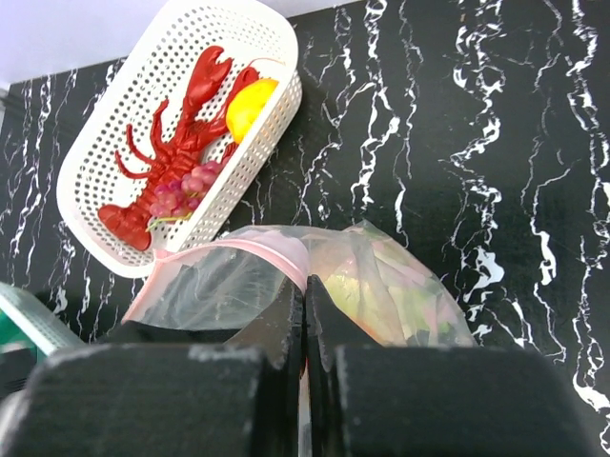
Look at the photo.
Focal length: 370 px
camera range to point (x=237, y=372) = 3.4cm
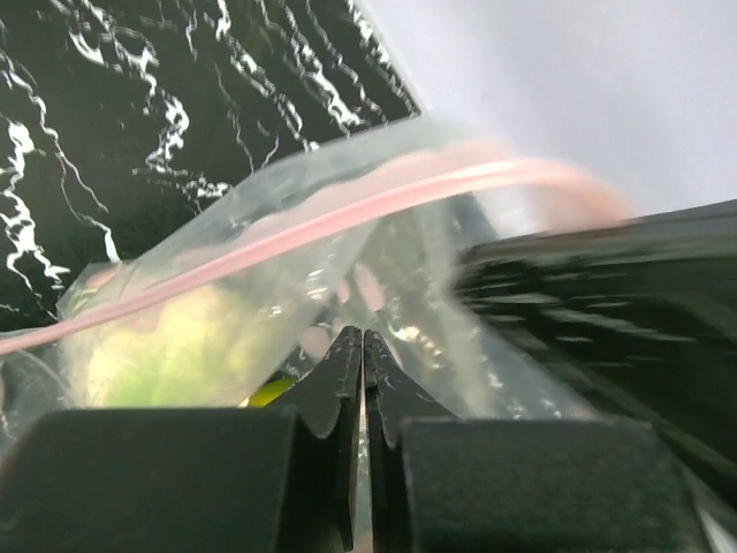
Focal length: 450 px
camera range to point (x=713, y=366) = 7.2cm
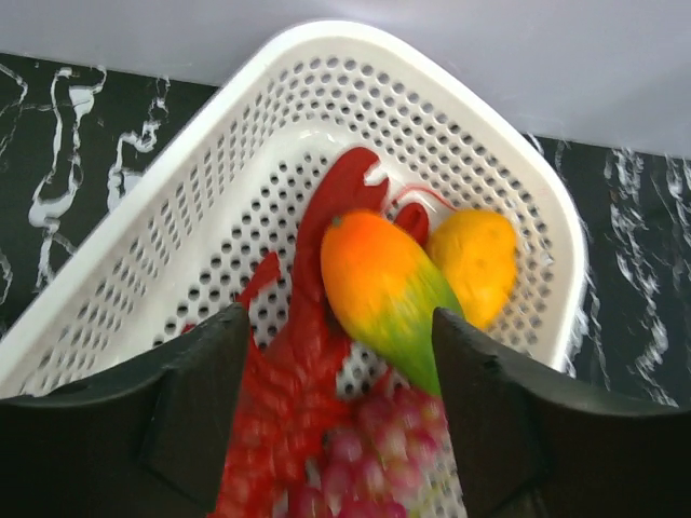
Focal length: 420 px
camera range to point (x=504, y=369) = 8.5cm
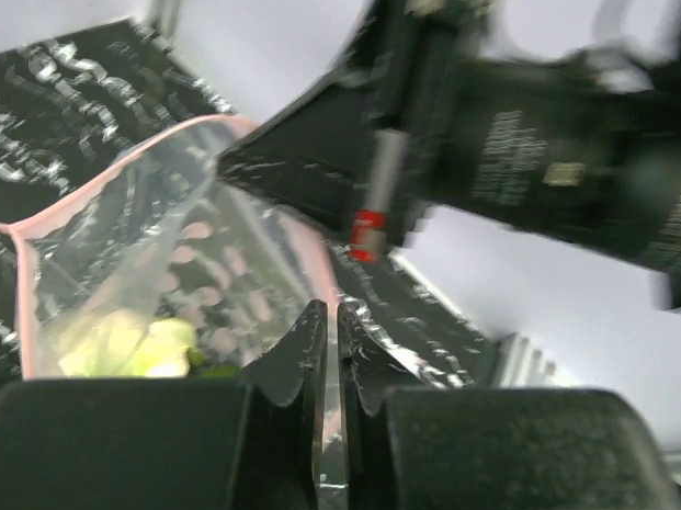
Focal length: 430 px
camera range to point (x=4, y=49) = 48.8cm
